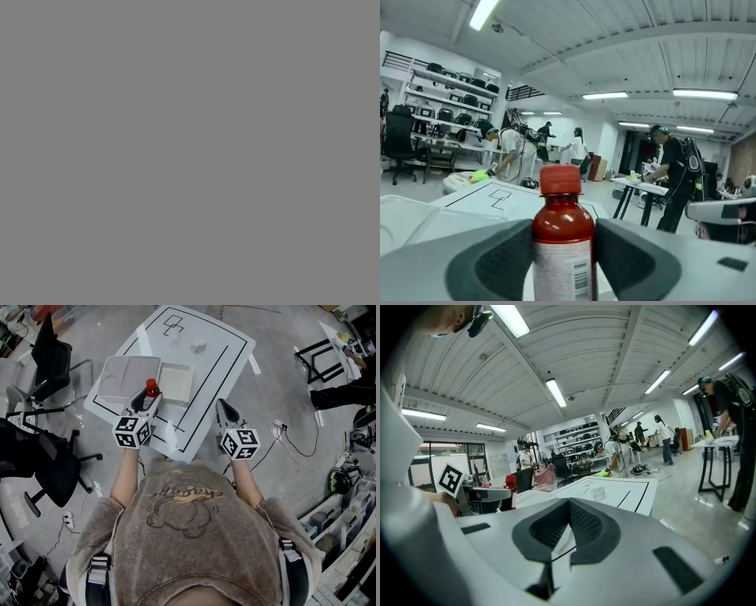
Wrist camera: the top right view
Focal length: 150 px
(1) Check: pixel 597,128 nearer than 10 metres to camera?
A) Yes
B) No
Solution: A
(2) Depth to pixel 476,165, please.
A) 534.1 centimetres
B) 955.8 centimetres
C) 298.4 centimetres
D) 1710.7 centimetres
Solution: C
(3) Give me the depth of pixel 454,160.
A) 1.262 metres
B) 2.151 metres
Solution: B
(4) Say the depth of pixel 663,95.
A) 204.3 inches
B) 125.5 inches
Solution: B
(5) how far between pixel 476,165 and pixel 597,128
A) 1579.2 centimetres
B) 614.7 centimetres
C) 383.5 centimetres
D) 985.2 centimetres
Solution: C
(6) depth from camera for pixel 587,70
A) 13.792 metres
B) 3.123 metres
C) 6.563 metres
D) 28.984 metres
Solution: B
